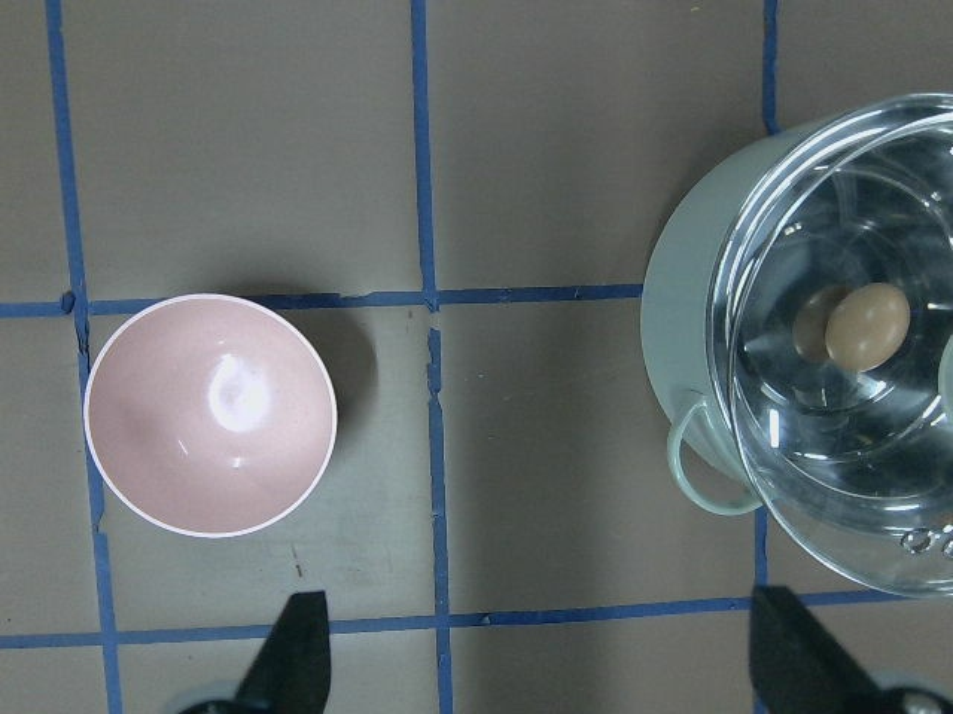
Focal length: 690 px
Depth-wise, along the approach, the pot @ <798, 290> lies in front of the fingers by thirty-one centimetres.
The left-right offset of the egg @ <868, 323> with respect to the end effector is twenty-two centimetres right.
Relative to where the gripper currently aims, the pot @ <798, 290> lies twenty centimetres right and seven centimetres up.
